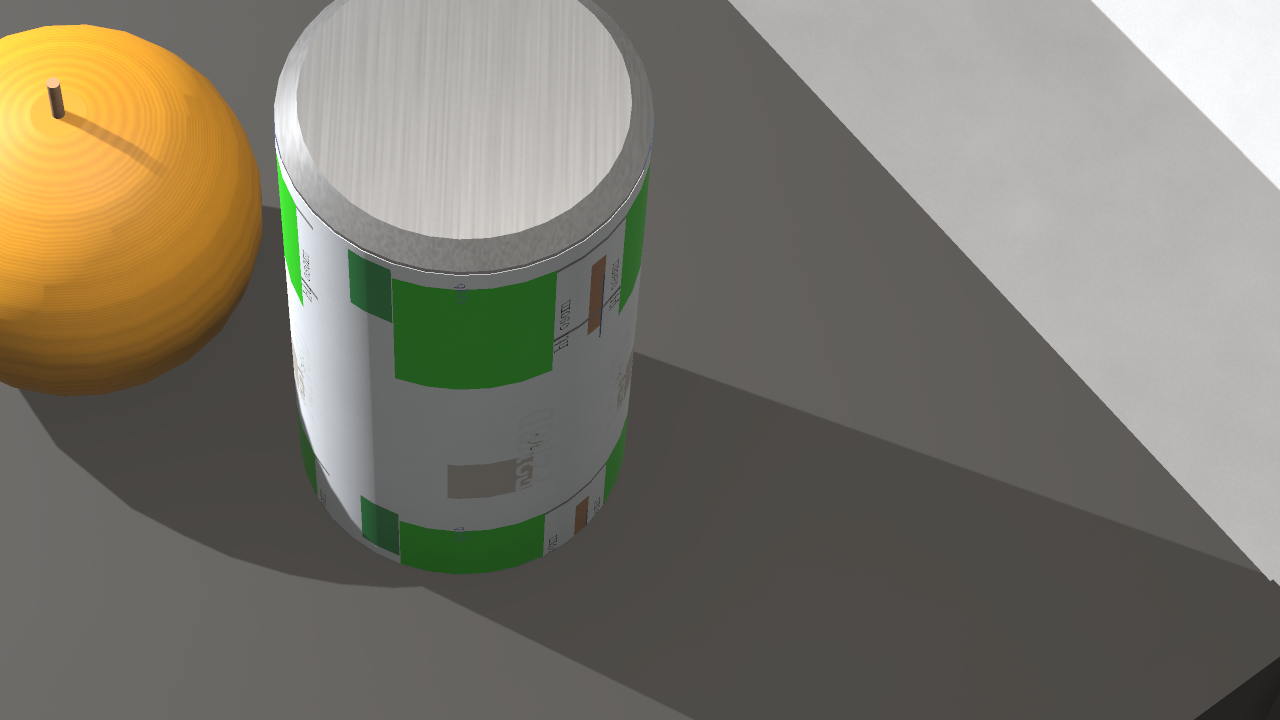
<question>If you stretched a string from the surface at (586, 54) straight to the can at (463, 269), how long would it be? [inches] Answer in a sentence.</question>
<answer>The direct distance between the surface at (586, 54) and the can at (463, 269) works out to 1.9 inches.</answer>
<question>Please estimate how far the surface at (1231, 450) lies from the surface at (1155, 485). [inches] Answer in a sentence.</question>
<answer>The estimated distance from the surface at (1155, 485) to the surface at (1231, 450) is 11.5 inches.</answer>
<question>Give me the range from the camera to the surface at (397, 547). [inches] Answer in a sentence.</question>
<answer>The image puts the surface at (397, 547) at a depth of 26.0 inches.</answer>
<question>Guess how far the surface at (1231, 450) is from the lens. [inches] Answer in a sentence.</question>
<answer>The camera is separated from the surface at (1231, 450) by 38.3 inches.</answer>
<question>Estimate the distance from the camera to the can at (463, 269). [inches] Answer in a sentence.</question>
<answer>The can at (463, 269) is at a depth of 22.3 inches.</answer>
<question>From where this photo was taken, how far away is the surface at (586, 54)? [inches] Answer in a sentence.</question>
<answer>Relative to the camera, the surface at (586, 54) sits at a depth of 23.1 inches.</answer>
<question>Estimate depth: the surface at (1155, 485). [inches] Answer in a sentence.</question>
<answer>The image puts the surface at (1155, 485) at a depth of 27.1 inches.</answer>
